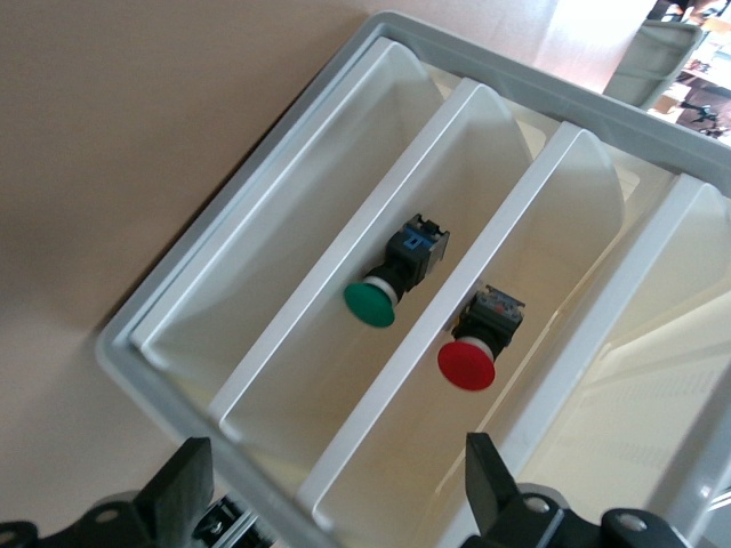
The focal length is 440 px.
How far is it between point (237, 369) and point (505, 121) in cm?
22.4

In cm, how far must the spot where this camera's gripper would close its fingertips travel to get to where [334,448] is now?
5.4

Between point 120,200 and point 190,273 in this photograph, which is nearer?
point 120,200

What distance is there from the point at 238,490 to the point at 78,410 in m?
0.143

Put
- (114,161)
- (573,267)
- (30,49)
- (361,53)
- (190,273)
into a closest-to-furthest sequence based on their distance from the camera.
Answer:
(30,49)
(114,161)
(190,273)
(361,53)
(573,267)

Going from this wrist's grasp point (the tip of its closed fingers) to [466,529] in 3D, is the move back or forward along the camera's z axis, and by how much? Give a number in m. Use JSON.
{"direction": "forward", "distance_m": 0.031}

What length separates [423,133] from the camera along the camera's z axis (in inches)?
10.54

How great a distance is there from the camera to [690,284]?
287 mm

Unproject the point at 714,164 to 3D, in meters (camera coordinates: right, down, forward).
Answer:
(0.183, -0.061, 0.233)

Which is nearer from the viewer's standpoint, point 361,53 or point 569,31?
point 361,53

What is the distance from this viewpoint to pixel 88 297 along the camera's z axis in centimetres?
24.1

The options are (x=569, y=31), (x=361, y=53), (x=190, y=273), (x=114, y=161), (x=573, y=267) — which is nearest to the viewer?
(x=114, y=161)

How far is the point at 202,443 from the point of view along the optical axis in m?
0.144

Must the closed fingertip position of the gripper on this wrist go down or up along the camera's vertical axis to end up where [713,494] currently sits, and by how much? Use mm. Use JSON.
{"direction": "down", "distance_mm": 31}

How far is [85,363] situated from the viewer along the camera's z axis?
267 mm

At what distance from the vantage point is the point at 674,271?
287 mm

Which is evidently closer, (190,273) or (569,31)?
(190,273)

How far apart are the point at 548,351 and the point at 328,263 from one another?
0.126 m

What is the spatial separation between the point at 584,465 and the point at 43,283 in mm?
333

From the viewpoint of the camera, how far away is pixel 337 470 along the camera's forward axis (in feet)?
0.692

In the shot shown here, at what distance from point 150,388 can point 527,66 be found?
0.285 meters

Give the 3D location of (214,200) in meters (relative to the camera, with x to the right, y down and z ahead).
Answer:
(-0.094, -0.048, 0.268)

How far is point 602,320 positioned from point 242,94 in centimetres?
22.4

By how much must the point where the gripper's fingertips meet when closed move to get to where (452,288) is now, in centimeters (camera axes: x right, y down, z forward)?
(5.4, -5.7, 6.9)

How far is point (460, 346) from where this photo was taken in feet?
0.932

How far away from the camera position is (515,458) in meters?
0.199

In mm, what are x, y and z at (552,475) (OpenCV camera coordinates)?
(134, 143, 320)
